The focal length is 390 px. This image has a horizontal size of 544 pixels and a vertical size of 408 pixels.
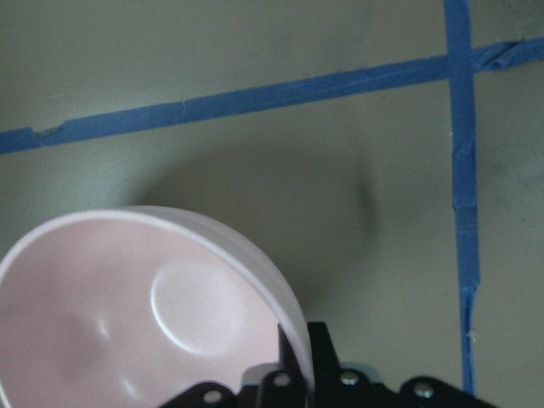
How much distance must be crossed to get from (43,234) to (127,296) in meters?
0.054

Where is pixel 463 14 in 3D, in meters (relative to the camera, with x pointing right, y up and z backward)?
(0.078, 0.079, -0.162)

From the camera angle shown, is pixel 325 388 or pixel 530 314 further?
pixel 530 314

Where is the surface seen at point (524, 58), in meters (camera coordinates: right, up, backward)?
(0.106, 0.062, -0.164)

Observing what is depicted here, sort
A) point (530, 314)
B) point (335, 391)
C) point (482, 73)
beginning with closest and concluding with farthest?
point (335, 391), point (482, 73), point (530, 314)

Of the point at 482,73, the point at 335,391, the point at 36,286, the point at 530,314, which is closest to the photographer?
the point at 335,391

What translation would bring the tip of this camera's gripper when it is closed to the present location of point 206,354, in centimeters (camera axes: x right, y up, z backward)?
(-4.2, -0.9, -1.8)

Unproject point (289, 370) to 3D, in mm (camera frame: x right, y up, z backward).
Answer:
(5, -51, -121)

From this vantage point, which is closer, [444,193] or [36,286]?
[36,286]

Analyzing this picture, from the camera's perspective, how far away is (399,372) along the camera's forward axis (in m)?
0.203

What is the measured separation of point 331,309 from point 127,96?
139 millimetres

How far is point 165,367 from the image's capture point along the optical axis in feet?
0.575

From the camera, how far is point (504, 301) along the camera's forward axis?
190 millimetres

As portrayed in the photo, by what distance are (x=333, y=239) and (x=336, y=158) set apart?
0.126ft

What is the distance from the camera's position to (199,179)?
0.603 feet

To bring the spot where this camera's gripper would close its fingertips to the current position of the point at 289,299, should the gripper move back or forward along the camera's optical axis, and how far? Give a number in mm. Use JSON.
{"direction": "back", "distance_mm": 21}

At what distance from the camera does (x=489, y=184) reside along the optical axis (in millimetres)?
178

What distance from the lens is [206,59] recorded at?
171 millimetres

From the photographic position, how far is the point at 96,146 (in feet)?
0.599

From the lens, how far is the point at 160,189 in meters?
0.186

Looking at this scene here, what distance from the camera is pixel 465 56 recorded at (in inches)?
6.51

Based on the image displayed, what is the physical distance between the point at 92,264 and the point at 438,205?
15.2 cm

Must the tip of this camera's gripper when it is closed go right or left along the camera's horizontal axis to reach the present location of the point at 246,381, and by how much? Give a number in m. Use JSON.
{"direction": "left", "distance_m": 0.020}

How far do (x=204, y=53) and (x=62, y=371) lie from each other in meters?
0.143

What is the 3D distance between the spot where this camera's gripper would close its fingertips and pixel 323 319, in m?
0.039
